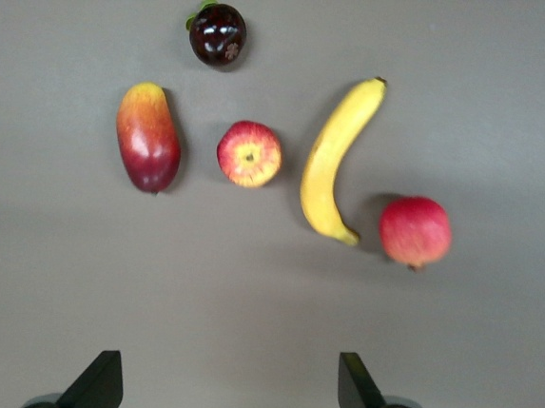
Please report the left/right offset of the banana located at x=332, y=166 from the gripper.
=> Close to 9.8 cm right.
Is the gap between the fingertips and the apple located at x=248, y=152 smaller than 10 cm?
=> no
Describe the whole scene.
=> Five pieces of fruit, which may be artificial, are spread out on a plain grey surface. They include a banana, a mango-like fruit, a dark purple round one with a green top, and two round reddish ones. Two black gripper fingers show at the bottom edge, and nothing is held between them.
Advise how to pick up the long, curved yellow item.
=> Grip it gently across its middle, with the fingers on either side of its narrow width.
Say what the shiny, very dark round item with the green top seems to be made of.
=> Glossy plastic, perhaps
